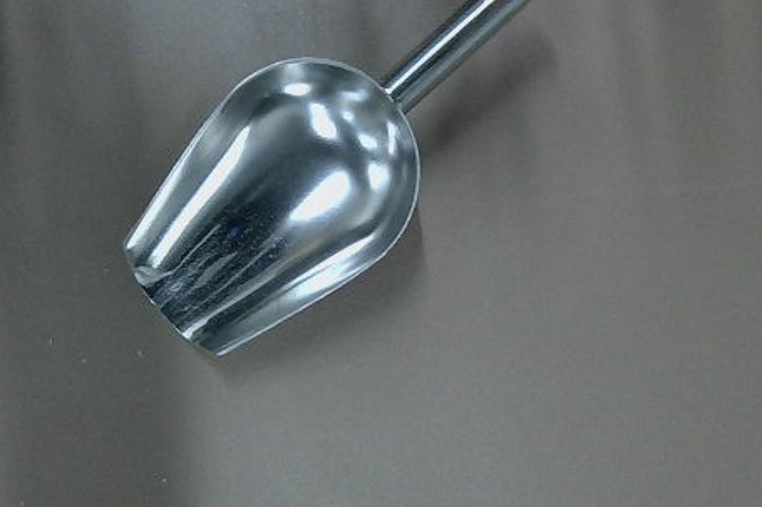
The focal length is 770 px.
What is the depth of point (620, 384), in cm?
36.9
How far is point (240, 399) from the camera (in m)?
0.373
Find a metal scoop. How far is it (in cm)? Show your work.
Position in the image: (280, 216)
Edge pixels: (281, 62), (420, 176)
Size in pixels = sqrt((420 - 281)**2 + (176 - 62)**2) = 180 px
Physical size ~ 7.7 cm
Depth = focal length * physical size / size in pixels = 770 * 7.7 / 180 = 32.9 cm
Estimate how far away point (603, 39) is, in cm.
37.1
